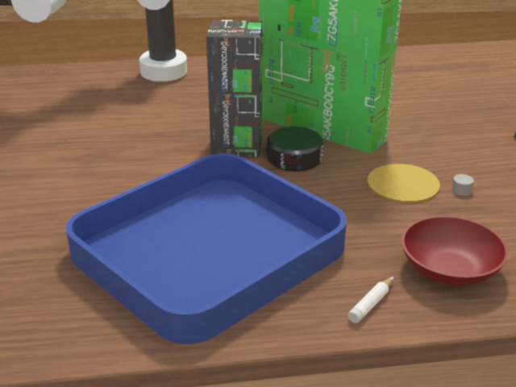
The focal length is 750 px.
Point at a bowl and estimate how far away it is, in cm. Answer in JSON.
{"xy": [454, 250], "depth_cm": 92.6}
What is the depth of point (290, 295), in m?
0.859
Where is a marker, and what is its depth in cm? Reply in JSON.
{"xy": [369, 301], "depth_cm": 82.9}
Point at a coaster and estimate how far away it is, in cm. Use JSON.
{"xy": [403, 183], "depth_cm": 106.0}
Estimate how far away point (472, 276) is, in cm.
83.4
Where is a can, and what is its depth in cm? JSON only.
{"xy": [295, 148], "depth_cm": 108.2}
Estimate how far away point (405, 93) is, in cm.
132.5
